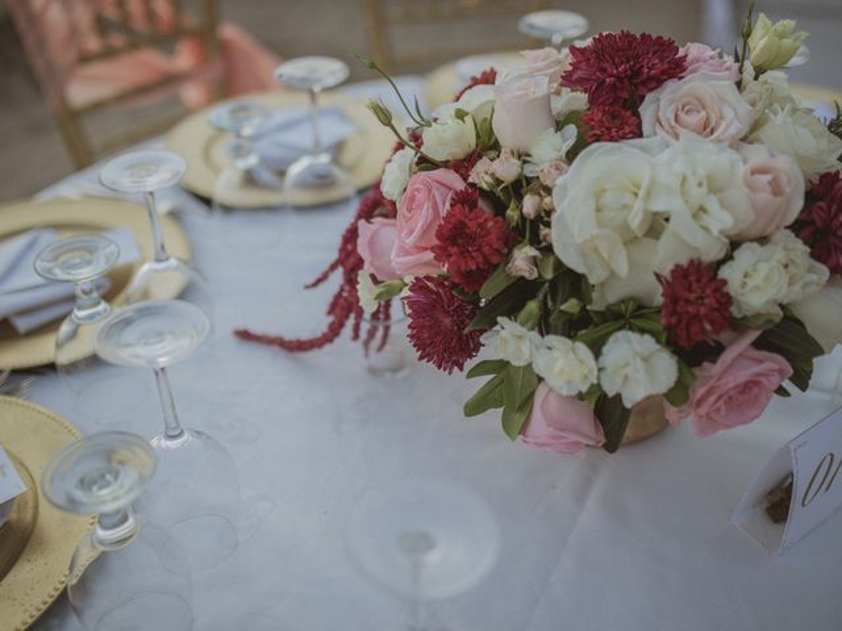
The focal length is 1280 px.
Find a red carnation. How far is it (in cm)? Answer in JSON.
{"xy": [622, 67], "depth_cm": 98.4}
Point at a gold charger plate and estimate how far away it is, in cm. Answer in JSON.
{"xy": [216, 150], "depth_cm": 166.5}
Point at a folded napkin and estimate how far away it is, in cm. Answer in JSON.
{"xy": [299, 134], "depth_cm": 164.5}
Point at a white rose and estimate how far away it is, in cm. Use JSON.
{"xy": [601, 208], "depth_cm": 92.9}
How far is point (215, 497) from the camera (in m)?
1.067
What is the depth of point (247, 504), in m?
1.127
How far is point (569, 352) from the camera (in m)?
0.946
